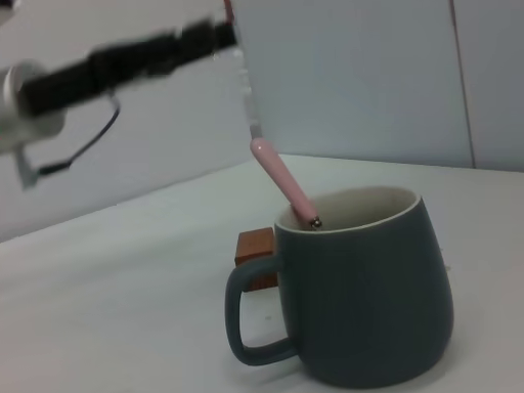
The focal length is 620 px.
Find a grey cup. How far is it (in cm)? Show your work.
Pixel: (361, 291)
Endpoints: (225, 300), (448, 280)
Apparent size = √((448 - 225)² + (300 - 280)²) = 224 px
Real size ≈ 11.9 cm
Distance from the camera = focal length × real size / apparent size = 620 × 11.9 / 224 = 32.9 cm
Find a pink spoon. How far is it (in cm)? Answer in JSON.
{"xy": [284, 182], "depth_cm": 36.0}
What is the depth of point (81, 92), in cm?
43.2
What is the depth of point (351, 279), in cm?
30.4
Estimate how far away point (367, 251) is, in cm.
30.1
